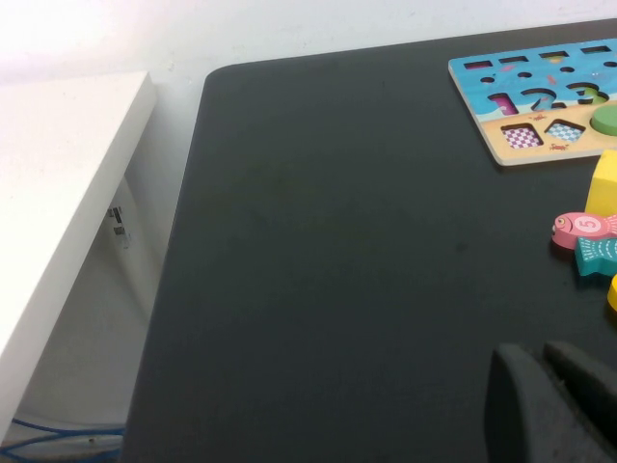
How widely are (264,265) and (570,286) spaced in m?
0.19

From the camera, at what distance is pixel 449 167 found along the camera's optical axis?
1.536ft

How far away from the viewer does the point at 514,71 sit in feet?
1.89

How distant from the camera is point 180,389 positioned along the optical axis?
330 millimetres

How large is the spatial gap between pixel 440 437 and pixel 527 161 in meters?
0.25

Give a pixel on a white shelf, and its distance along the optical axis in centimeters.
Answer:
(59, 192), 48.6 centimeters

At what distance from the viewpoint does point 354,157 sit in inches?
19.46

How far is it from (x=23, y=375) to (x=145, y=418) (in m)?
0.11

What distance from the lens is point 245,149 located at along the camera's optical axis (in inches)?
20.65

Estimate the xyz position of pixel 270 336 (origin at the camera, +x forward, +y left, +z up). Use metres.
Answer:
(0.353, 0.024, -0.060)

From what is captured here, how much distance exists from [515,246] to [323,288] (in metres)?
0.13

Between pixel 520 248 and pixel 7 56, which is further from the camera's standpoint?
pixel 7 56

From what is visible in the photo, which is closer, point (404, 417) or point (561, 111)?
point (404, 417)

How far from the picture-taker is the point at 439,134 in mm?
508

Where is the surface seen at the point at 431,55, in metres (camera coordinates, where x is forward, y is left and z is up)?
(0.631, -0.129, 0.194)

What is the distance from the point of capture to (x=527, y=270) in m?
0.37

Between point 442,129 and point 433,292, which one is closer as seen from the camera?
point 433,292

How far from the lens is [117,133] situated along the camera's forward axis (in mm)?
561
